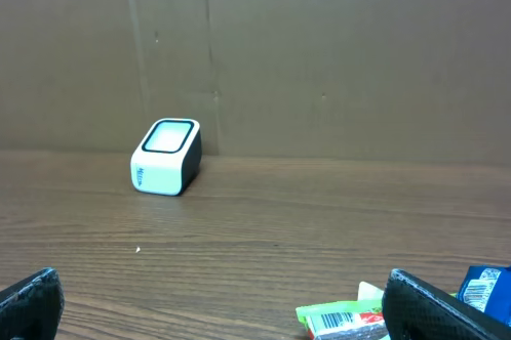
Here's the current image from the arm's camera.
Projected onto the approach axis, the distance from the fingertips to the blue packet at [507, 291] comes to 3.0 inches.
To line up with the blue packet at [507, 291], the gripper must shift right.
